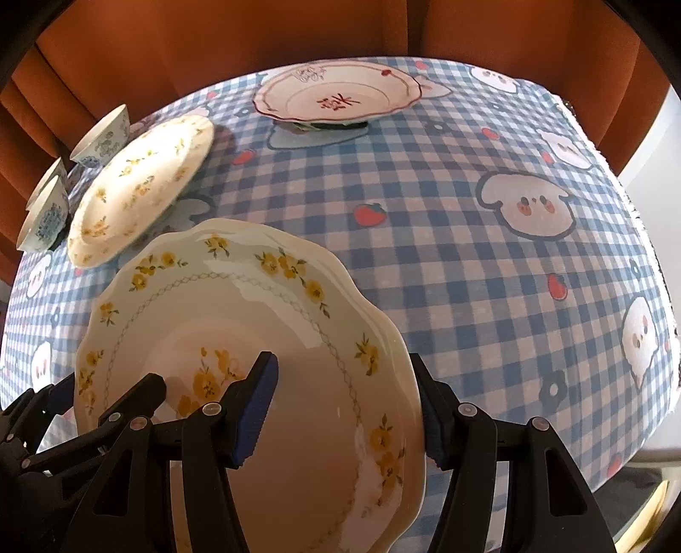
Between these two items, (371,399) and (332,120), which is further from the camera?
(332,120)

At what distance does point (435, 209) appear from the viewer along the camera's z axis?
0.178 metres

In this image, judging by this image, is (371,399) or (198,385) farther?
(198,385)

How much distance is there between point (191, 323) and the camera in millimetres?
136

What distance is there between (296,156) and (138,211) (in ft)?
0.548

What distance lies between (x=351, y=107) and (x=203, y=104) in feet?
0.830

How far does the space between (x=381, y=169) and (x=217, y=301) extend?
6.24 inches

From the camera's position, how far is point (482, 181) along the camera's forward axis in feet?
0.617

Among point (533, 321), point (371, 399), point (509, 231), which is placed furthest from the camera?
point (509, 231)

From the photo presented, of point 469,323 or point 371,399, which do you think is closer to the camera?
point 371,399

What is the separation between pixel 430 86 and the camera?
263 mm

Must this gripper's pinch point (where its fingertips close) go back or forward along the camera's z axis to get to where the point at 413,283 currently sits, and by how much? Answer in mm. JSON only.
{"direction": "forward", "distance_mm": 28}

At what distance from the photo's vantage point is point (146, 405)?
10.3 centimetres

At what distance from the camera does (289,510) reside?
9.7 cm

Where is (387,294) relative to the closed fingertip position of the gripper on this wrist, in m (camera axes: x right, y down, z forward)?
(0.028, -0.035, 0.026)

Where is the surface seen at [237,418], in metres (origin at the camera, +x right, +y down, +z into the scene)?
(-0.031, 0.039, 0.070)

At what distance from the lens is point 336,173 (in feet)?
0.646

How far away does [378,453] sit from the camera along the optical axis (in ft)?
0.296

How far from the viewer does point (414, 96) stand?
19.4 cm

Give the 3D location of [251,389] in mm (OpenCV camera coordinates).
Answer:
(-31, 35, 85)

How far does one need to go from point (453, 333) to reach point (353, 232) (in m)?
0.093

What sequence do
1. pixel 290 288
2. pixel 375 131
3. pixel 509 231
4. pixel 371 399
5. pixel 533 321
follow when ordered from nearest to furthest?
1. pixel 371 399
2. pixel 290 288
3. pixel 533 321
4. pixel 509 231
5. pixel 375 131

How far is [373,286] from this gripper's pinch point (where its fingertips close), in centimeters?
5.3

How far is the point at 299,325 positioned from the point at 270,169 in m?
0.153

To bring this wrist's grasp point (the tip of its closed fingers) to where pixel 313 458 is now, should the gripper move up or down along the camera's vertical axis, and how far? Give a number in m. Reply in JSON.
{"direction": "down", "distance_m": 0.043}

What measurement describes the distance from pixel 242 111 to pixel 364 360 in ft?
1.078

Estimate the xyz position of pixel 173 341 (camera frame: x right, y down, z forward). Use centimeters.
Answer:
(-10.1, 3.0, 13.5)
